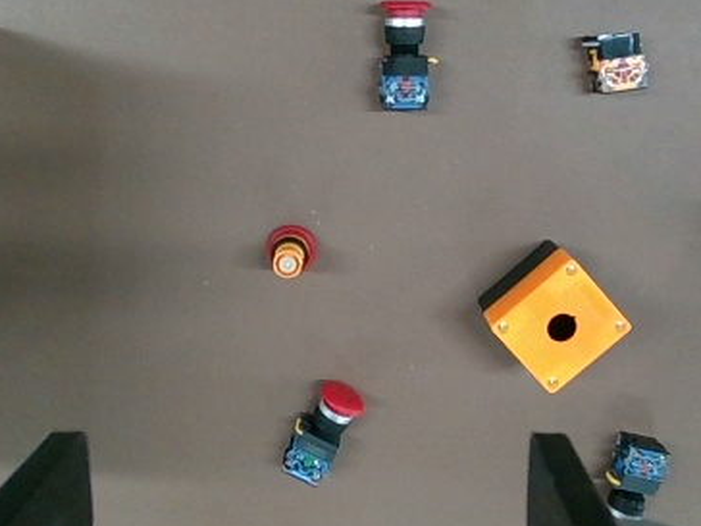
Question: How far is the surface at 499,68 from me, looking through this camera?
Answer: 0.551 metres

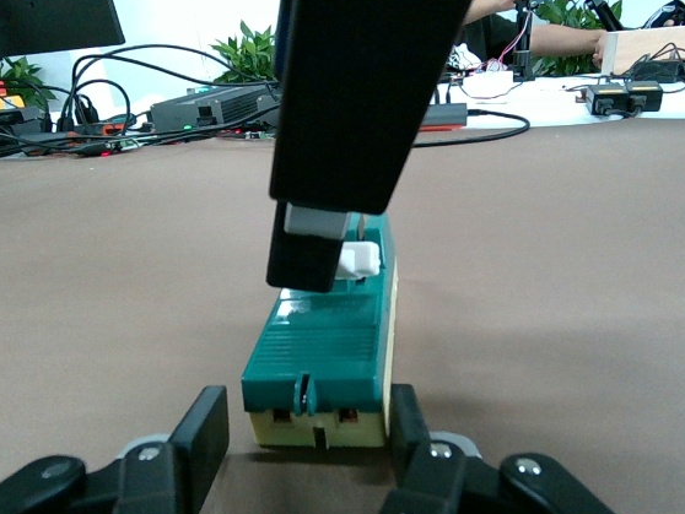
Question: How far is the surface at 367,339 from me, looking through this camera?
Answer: 0.159 metres

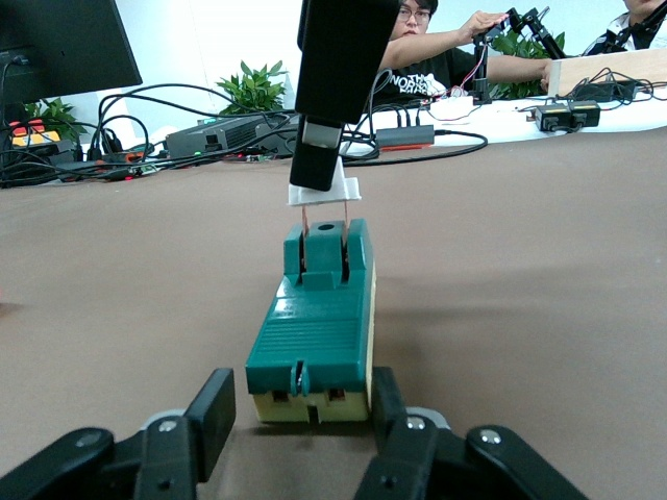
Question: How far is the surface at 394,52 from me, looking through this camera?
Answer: 1.420 metres

